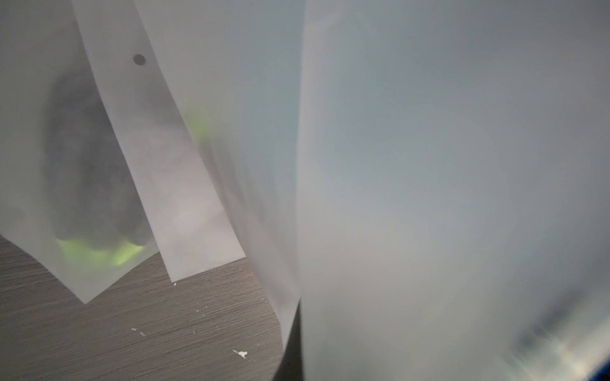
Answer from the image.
- Find the distance between the spot at pixel (136, 233) and the camera.
A: 210 millimeters B: 445 millimeters
- A
- Looking at this photo, what's the depth of the spot at pixel (61, 214)?
A: 129 millimeters B: 194 millimeters
- B
- Depth estimate for the spot at pixel (190, 277), please.
A: 248 millimeters B: 170 millimeters
- A
- How far does the spot at pixel (309, 355) lie from the point of view of this shot?
A: 62 millimeters B: 130 millimeters C: 30 millimeters
- A
- Does the spot at pixel (330, 347) or the spot at pixel (179, 308) sit farther from the camera?
A: the spot at pixel (179, 308) B: the spot at pixel (330, 347)
- A
- What's the range from the camera to the spot at pixel (91, 279)?
A: 128 millimeters B: 335 millimeters C: 542 millimeters D: 207 millimeters
- D
